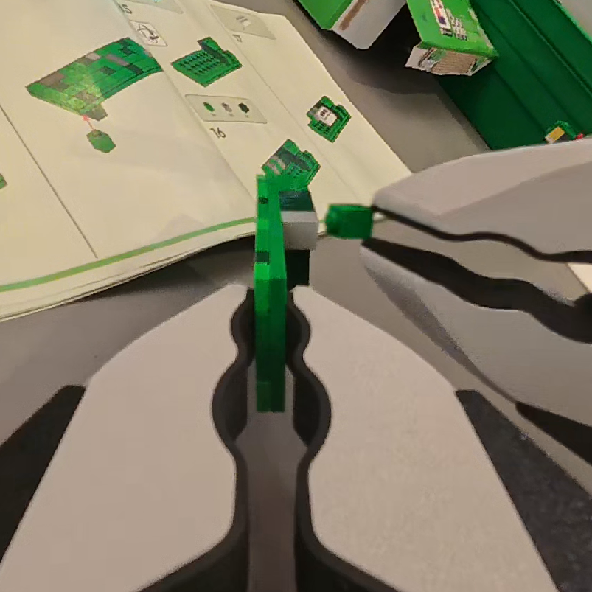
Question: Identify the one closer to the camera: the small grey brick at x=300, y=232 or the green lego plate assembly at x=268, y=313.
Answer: the green lego plate assembly

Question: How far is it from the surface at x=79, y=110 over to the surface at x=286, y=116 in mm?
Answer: 161 mm

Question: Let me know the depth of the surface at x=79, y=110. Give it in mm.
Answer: 214 mm

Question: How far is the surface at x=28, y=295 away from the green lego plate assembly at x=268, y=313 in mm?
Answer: 81 mm

